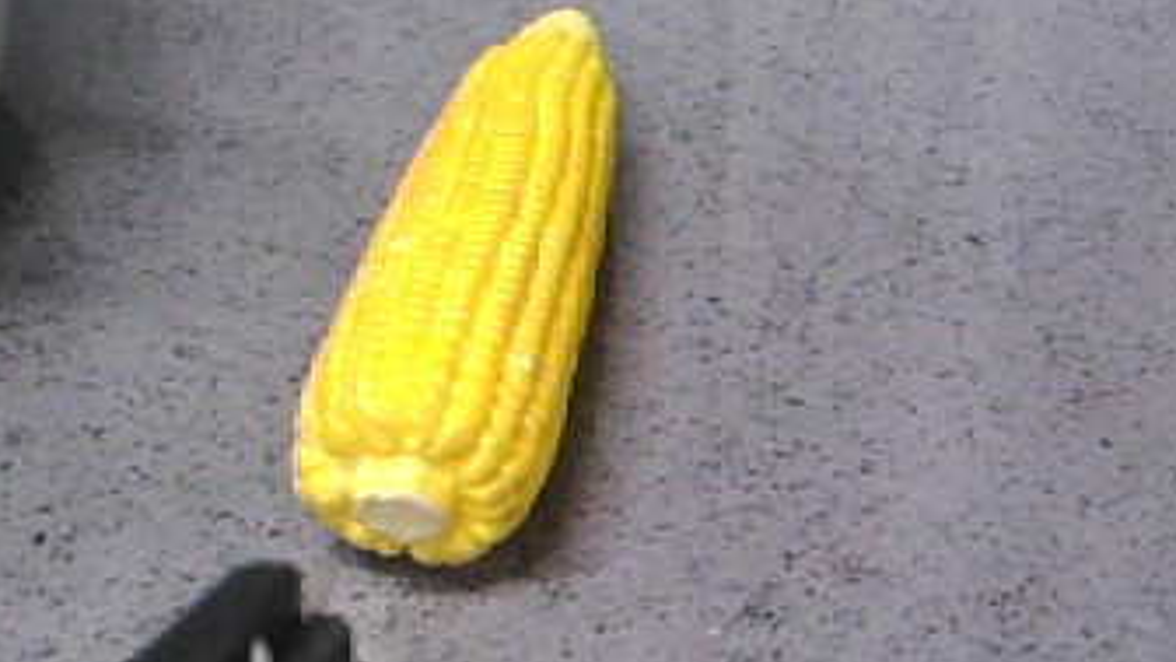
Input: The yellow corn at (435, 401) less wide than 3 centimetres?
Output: no
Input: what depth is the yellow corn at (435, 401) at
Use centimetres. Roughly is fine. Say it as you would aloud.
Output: thirty-two centimetres
